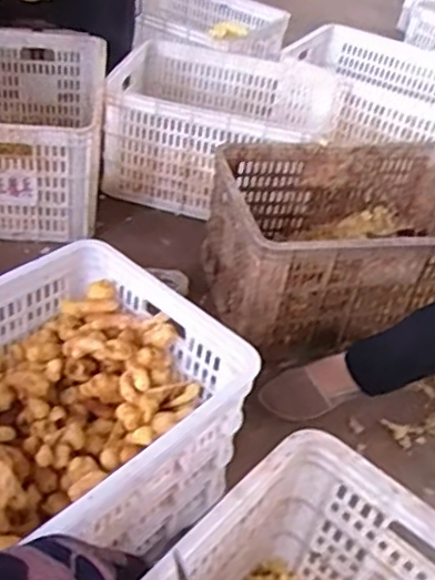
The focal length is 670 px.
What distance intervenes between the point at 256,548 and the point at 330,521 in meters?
0.104

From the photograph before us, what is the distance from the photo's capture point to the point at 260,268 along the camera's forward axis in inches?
44.30

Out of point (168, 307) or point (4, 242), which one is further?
point (4, 242)

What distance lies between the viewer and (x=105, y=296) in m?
1.005

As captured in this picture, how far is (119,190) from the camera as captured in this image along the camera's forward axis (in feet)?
5.090

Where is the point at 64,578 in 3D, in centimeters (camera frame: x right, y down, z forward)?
(-12.5, 23.5, 55.2)

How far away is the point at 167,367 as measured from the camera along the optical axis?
957 mm

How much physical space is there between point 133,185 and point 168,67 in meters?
0.380

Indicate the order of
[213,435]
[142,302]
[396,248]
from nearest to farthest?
[213,435] → [142,302] → [396,248]

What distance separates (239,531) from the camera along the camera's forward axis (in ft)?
2.542

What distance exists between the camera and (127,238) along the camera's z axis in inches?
60.24

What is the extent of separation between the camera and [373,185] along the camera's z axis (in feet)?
4.814

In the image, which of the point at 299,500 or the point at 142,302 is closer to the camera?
the point at 299,500

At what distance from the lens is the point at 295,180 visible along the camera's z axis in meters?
1.413

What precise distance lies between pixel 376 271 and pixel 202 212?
20.01 inches

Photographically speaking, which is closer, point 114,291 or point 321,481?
point 321,481

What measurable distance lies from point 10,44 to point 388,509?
1.406 metres

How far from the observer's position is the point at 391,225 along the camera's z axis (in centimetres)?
152.4

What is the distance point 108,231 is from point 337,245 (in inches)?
23.40

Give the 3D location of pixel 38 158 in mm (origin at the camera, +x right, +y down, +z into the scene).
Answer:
(-357, -264, 1295)

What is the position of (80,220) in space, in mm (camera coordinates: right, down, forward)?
(-298, -152, 1425)

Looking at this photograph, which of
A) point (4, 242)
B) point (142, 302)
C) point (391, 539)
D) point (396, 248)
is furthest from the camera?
point (4, 242)

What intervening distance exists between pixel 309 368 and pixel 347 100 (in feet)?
2.535
